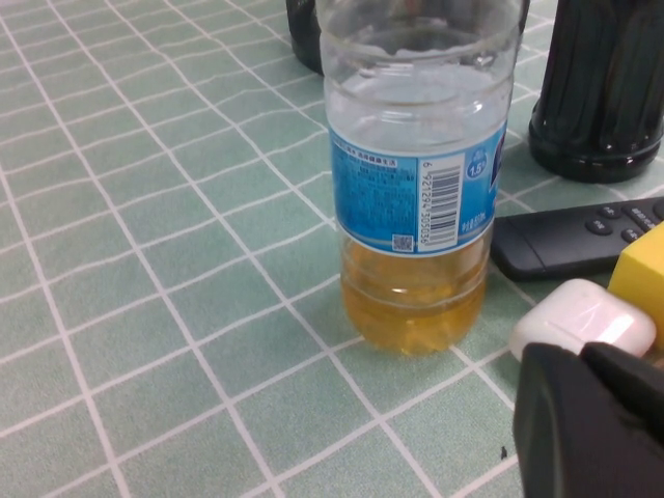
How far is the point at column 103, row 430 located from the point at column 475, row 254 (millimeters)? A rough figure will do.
165

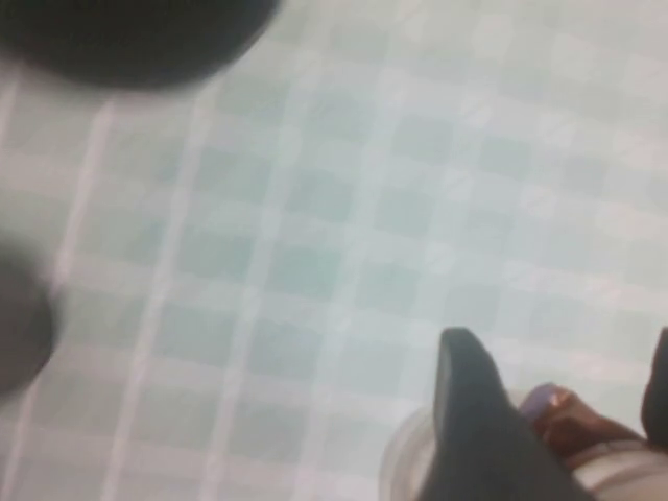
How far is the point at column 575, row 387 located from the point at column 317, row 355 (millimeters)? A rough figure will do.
144

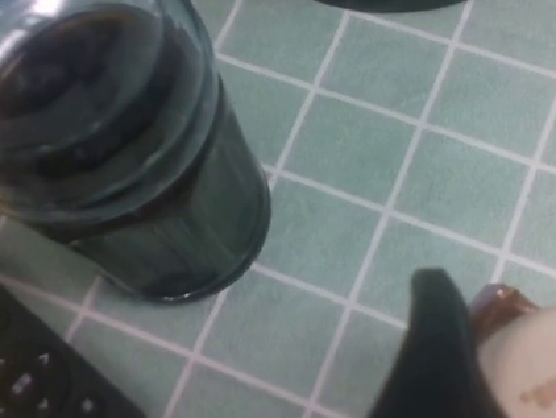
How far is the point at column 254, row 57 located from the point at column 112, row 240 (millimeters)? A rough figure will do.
152

